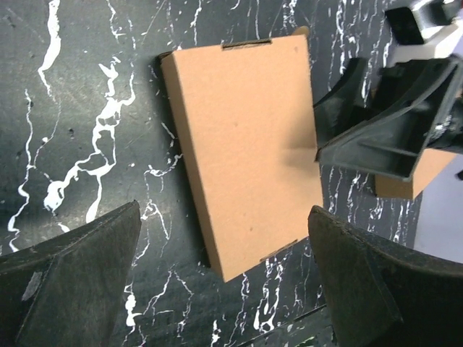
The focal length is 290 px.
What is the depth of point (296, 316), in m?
0.40
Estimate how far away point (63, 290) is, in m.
0.08
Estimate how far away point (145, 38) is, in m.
0.22
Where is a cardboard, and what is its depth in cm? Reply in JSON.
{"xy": [240, 97], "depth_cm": 23.2}
